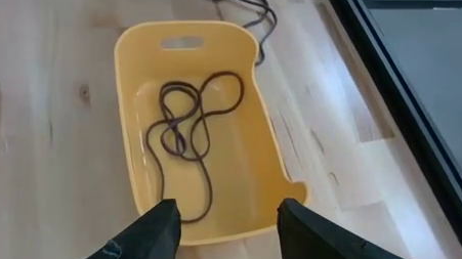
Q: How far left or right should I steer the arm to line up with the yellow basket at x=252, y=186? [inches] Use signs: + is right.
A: 1.1
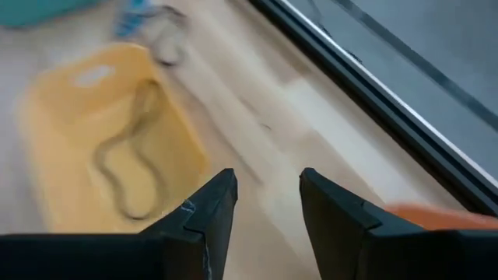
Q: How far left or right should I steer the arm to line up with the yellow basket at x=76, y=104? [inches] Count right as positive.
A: -6.5
